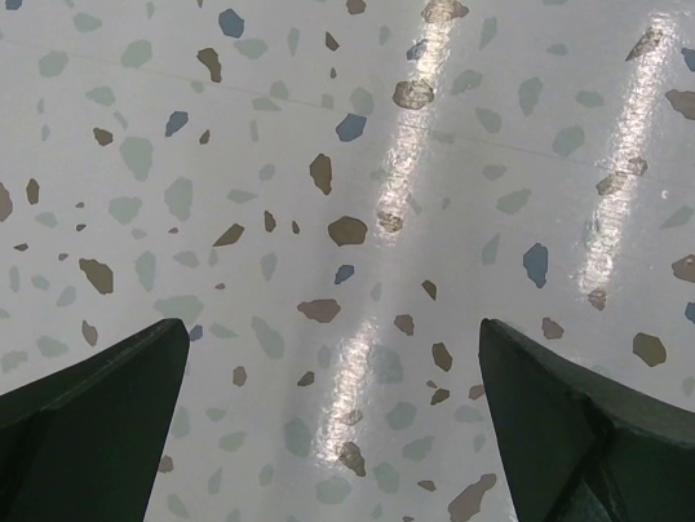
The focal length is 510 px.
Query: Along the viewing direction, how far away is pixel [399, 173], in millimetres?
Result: 236mm
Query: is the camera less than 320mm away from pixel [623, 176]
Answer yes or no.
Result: yes
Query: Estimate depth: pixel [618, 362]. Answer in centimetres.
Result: 22.2cm
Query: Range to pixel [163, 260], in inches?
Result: 10.4in
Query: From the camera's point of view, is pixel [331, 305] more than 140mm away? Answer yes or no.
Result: yes
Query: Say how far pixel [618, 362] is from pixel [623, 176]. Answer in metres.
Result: 0.083m
